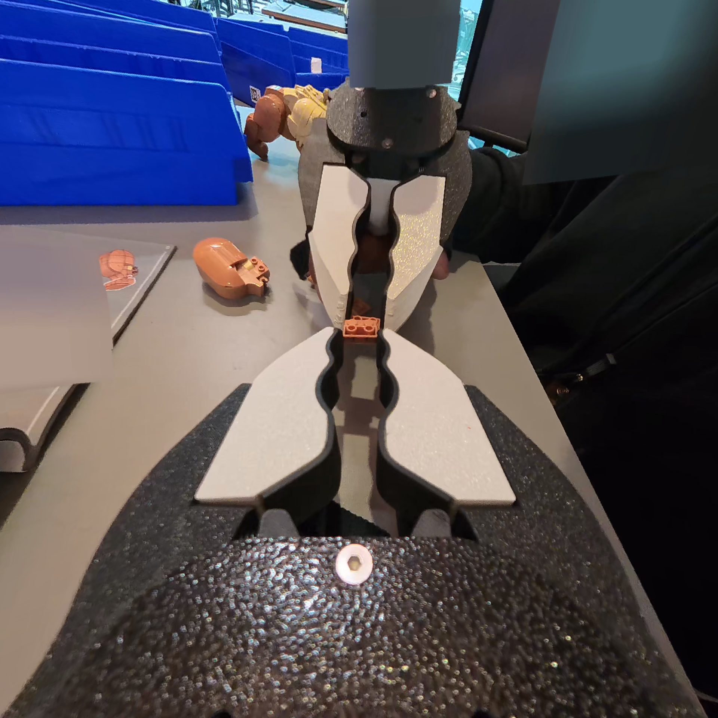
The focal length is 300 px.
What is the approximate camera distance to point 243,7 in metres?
3.878

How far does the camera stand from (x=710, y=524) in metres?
0.159

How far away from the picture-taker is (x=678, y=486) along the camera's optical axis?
170 millimetres

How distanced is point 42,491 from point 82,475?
15 millimetres

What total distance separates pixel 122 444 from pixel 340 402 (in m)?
0.121

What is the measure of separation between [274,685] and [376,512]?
0.130 metres

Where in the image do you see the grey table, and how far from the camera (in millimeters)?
(186,349), 204 millimeters

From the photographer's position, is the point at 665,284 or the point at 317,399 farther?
the point at 665,284

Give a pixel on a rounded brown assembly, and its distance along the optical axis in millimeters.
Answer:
(229, 269), 223 millimeters

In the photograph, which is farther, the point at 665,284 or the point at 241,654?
the point at 665,284

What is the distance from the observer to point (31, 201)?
0.881 ft

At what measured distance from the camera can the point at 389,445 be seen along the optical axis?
74 mm

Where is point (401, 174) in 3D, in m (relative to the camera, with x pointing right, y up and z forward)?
(0.025, 0.108, 0.176)

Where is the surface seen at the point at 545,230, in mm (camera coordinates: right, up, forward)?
(197, 135, 319)

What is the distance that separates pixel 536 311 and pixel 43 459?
1.186 feet

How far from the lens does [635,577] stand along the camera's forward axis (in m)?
0.159

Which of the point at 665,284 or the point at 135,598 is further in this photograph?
the point at 665,284

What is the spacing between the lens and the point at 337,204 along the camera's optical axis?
0.160m

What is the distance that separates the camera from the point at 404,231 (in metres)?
0.156
